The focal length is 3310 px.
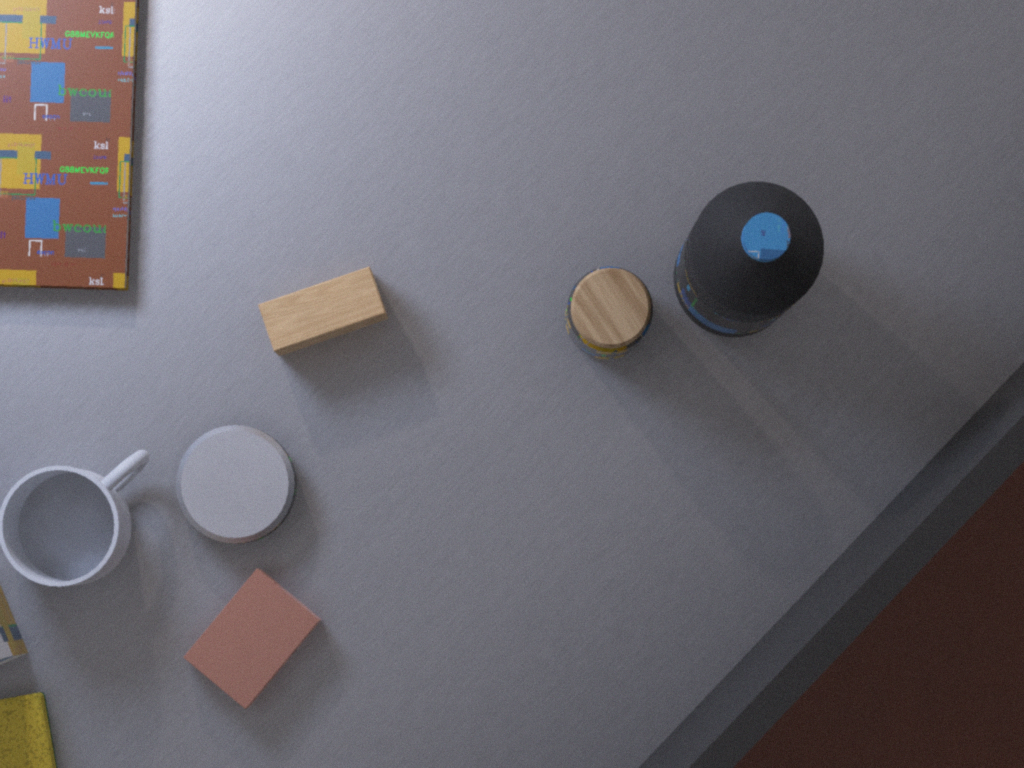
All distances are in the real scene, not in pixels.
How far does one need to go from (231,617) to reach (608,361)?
33.0 cm

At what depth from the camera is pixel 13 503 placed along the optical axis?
7.726 feet

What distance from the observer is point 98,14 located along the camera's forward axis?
7.881 ft

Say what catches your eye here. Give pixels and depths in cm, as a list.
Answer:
- jar (608,312): 230.7 cm

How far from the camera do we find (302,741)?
7.869ft

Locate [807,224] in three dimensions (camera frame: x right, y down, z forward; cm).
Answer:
(19.3, -10.4, 216.6)

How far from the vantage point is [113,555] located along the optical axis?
2.342 metres

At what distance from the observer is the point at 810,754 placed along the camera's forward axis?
3156 millimetres

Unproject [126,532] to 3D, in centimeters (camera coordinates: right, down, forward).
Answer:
(-27.6, 10.6, 237.7)

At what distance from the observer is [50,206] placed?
239.5 centimetres

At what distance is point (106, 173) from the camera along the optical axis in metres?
2.396

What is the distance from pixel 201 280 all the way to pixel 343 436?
15.4 cm

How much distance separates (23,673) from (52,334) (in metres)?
0.247

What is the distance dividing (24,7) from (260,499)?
397mm

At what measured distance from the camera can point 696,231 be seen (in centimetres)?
218.0
